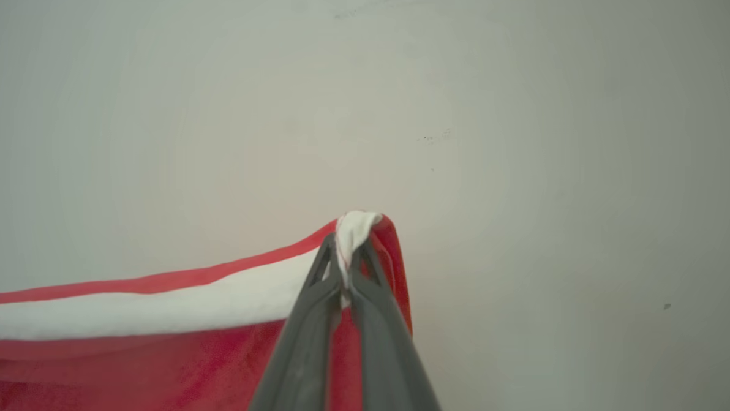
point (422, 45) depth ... 11 in.
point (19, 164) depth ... 13 in.
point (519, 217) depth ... 10 in.
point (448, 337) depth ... 11 in.
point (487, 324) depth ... 11 in.
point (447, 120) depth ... 11 in.
